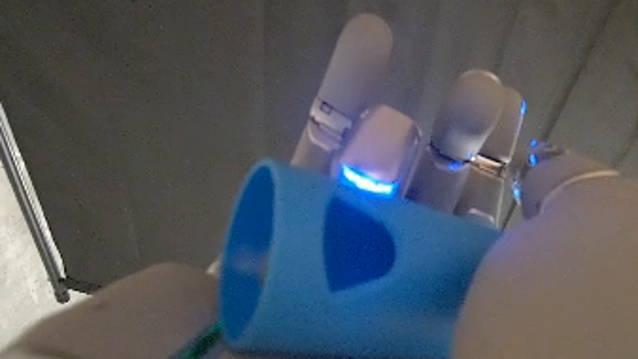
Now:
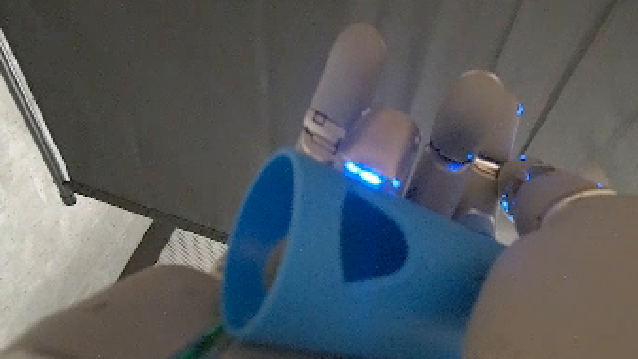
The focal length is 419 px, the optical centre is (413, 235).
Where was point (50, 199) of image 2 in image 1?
[42, 298]
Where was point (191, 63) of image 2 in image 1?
[194, 155]
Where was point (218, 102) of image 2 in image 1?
[218, 190]
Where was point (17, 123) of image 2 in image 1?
[17, 225]
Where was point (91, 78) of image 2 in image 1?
[96, 176]
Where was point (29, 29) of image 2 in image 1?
[40, 135]
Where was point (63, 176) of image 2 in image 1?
[58, 273]
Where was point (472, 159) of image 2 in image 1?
moved
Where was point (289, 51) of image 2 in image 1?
[287, 138]
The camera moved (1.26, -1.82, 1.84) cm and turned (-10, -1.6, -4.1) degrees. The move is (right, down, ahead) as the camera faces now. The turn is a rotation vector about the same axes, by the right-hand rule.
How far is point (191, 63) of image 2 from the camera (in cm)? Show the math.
In image 1: (194, 155)
Lens distortion: small, but non-square pixels can throw off triangulation
Depth ≈ 58.2 cm
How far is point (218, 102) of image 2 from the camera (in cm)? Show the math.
In image 1: (218, 190)
Lens distortion: small, but non-square pixels can throw off triangulation
Depth ≈ 62.3 cm
